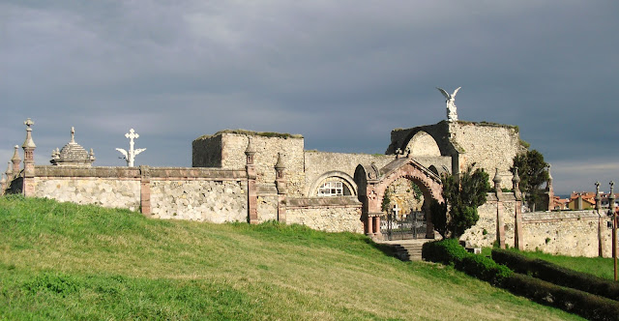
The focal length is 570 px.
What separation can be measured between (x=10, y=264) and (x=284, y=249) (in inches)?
398

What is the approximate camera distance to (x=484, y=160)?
139 ft

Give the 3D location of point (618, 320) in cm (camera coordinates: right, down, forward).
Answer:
(966, 500, 1773)

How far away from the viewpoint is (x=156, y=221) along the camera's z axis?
63.4ft

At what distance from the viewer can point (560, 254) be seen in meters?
31.7

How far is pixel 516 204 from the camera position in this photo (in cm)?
3033

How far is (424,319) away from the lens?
12.6m

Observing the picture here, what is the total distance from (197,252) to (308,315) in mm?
6291

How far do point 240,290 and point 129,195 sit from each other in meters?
13.1

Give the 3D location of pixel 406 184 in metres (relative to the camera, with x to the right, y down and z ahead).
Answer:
(6.76, 1.65, 39.44)

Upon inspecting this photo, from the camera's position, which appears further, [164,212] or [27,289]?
[164,212]

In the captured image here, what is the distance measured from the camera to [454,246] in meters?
23.5

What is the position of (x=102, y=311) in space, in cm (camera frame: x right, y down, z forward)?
(-322, 235, 880)

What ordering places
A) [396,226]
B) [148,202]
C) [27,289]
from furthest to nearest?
[396,226] → [148,202] → [27,289]

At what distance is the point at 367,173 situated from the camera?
26.4 m

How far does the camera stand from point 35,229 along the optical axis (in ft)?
46.9

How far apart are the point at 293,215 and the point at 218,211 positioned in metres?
3.33

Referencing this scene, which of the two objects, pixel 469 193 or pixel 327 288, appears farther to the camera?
pixel 469 193

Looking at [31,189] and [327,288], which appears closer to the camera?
[327,288]

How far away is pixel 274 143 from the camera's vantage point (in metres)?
34.3

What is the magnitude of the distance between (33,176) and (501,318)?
55.7ft

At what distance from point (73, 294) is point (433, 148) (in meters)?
37.4

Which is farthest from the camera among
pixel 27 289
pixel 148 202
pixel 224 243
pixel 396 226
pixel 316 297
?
pixel 396 226
